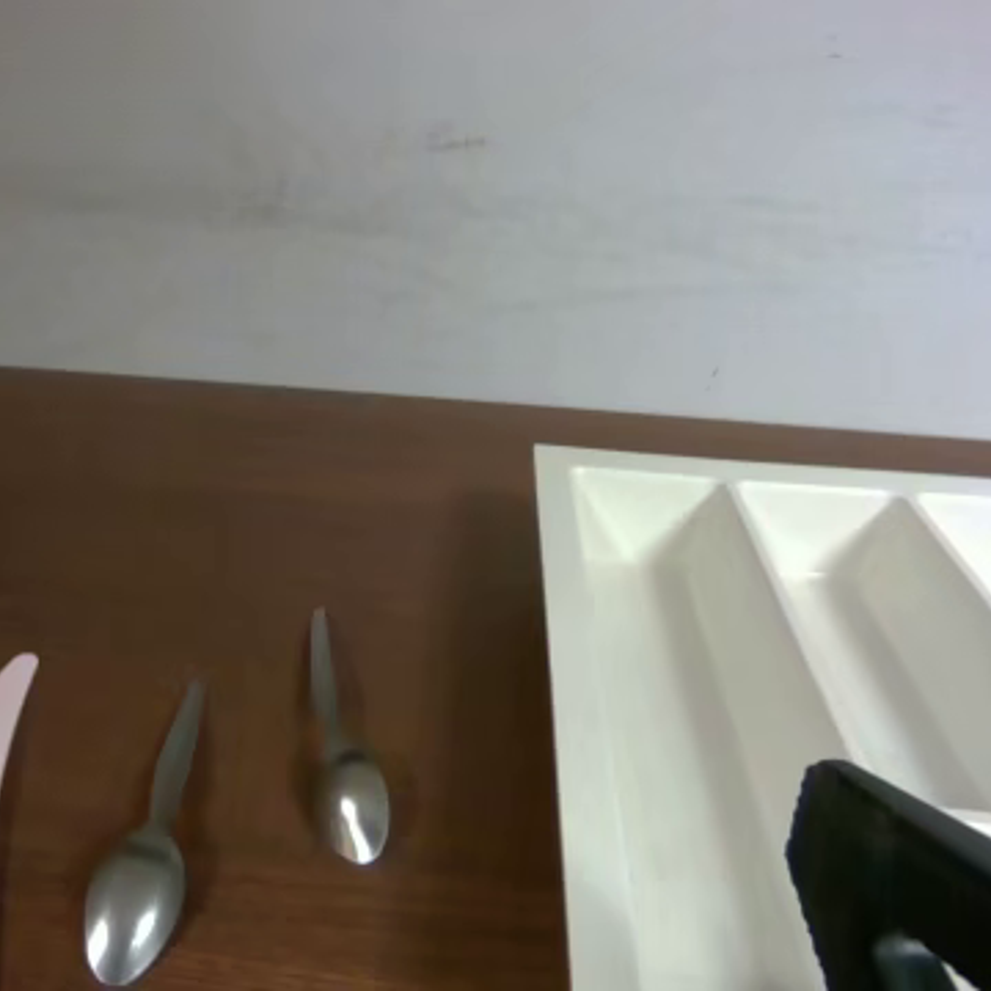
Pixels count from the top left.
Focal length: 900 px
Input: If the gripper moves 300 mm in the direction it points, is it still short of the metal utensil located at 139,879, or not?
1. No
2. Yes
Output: 1. No
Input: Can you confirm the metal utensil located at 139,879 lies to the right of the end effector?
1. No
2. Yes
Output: 1. No
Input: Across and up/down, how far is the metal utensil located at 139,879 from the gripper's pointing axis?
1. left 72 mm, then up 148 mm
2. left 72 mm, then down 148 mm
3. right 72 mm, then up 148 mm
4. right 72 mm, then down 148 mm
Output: 2. left 72 mm, then down 148 mm
